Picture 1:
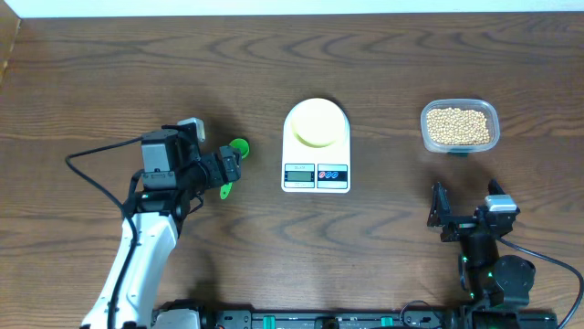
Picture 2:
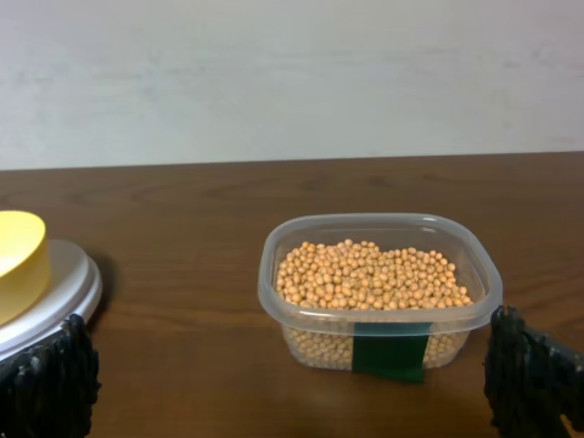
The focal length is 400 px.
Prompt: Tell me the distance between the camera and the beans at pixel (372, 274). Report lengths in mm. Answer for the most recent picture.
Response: 293 millimetres

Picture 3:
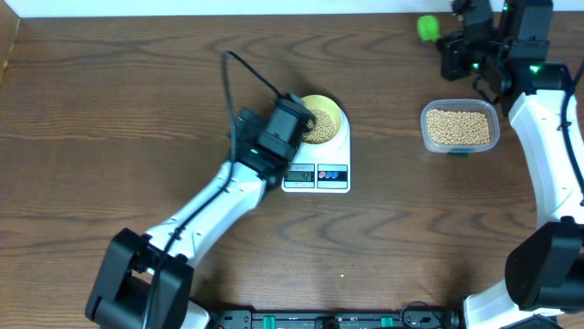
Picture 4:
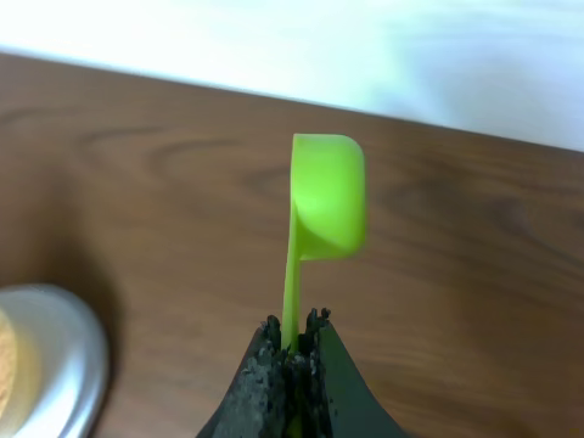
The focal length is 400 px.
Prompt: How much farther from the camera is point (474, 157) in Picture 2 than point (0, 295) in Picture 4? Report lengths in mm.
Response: 265 millimetres

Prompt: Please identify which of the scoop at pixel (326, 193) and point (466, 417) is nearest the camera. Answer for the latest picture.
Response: The scoop at pixel (326, 193)

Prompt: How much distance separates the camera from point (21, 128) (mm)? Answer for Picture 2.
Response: 599 millimetres

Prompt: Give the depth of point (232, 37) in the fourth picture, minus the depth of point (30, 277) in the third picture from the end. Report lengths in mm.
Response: 84 millimetres

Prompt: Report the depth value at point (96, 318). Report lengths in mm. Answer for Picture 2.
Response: 344 millimetres

